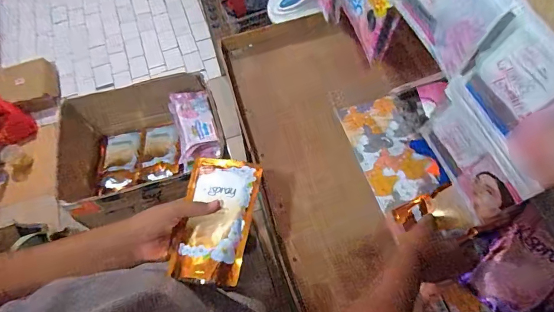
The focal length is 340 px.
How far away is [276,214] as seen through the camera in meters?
0.685

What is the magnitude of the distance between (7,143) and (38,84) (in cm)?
32.4

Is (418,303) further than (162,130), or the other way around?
(162,130)

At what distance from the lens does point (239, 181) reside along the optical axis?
1.771 ft

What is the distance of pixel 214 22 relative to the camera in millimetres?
1589

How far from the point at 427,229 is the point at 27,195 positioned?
1.751m

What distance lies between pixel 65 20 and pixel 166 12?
58.6 cm

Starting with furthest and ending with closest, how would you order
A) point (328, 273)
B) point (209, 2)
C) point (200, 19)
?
point (200, 19) → point (209, 2) → point (328, 273)

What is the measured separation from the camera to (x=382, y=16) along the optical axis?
0.379m

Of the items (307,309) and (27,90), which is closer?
(307,309)

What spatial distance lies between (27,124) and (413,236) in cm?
183.5

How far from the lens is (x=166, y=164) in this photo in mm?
882

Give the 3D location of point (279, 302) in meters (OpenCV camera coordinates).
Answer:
(0.004, 0.262, 0.615)

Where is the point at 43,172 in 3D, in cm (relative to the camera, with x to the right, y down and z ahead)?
(-112.9, 8.1, 166.6)

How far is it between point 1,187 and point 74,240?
148.3cm

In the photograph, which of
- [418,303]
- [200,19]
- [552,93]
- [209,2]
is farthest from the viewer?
[200,19]

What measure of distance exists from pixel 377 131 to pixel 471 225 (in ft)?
0.865

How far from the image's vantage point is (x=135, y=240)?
470 millimetres

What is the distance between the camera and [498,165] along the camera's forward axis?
0.273 meters

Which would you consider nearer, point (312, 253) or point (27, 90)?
point (312, 253)

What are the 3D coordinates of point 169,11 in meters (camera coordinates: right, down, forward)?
(-0.651, -0.872, 2.081)

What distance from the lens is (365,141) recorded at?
0.754m

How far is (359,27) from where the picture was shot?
1.389 ft
